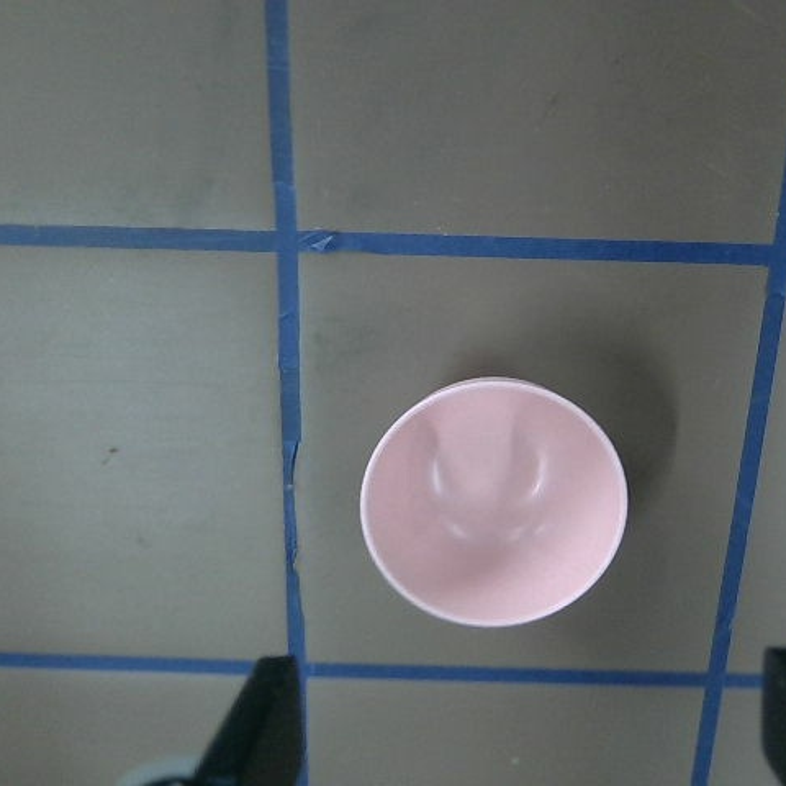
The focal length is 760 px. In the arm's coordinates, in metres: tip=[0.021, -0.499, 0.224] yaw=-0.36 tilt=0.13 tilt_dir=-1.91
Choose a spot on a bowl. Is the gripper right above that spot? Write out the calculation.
Bowl: at (493, 487)
Going straight down, the gripper lands at: (495, 408)
Error right in the image ≈ -0.002 m
Error up in the image ≈ -0.043 m
Image right, in the arm's axes = (cos(yaw), sin(yaw)) = (cos(-0.36), sin(-0.36)) = (0.936, -0.352)
Image up, in the arm's axes = (-sin(yaw), cos(yaw)) = (0.352, 0.936)
Move = error right * image right + error up * image up = -0.002 * (0.936, -0.352) + (-0.043) * (0.352, 0.936) = (-0.017, -0.040) m
Target = tip + move = (0.021, -0.499) + (-0.017, -0.040) = (0.004, -0.539) m
Length of the move = sqrt((-0.017)^2 + (-0.040)^2) = 0.043 m
Lined up (within 0.02 m)? 0.043 >= 0.02, so no
